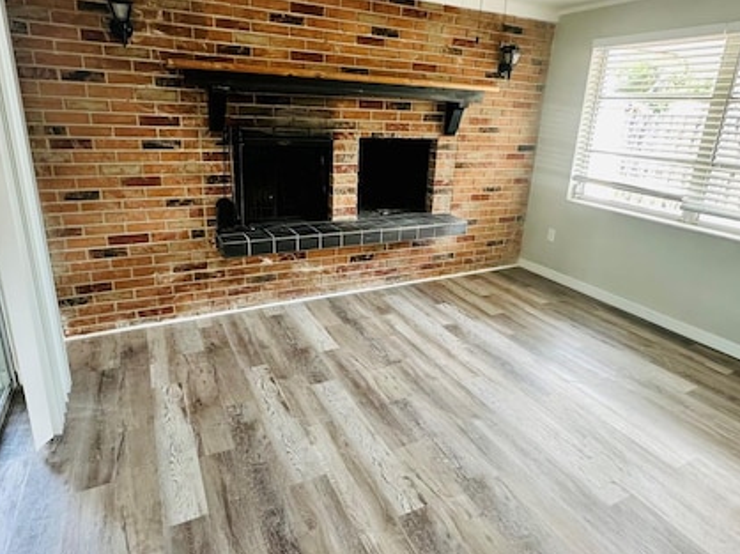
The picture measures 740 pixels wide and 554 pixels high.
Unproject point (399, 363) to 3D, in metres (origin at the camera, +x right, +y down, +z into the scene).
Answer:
(0.17, 0.49, 2.61)

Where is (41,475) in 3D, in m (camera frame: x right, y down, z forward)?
(-1.27, 0.76, 1.78)

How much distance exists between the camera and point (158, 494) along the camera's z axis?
1.70 meters

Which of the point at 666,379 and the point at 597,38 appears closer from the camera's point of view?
the point at 666,379

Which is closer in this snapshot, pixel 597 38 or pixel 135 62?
pixel 135 62

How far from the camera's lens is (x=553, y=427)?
215 centimetres

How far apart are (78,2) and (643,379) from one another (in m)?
3.69

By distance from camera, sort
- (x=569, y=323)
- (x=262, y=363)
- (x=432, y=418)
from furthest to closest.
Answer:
(x=569, y=323) → (x=262, y=363) → (x=432, y=418)

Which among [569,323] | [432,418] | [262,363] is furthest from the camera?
[569,323]

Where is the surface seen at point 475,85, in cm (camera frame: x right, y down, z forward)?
(78, -143, 323)

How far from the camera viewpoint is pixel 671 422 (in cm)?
222

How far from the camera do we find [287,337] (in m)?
2.85

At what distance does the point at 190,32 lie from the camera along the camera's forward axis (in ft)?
8.27

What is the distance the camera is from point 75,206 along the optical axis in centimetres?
252

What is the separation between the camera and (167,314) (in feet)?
9.76

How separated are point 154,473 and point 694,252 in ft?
11.1

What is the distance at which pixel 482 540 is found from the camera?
1.58m

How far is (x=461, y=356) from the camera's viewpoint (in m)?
2.72

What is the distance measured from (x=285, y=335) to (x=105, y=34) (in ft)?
6.47

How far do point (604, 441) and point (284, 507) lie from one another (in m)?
1.44

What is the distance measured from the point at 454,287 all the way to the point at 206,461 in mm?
2481

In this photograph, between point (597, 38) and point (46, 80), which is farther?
point (597, 38)

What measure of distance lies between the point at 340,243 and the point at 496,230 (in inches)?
69.4
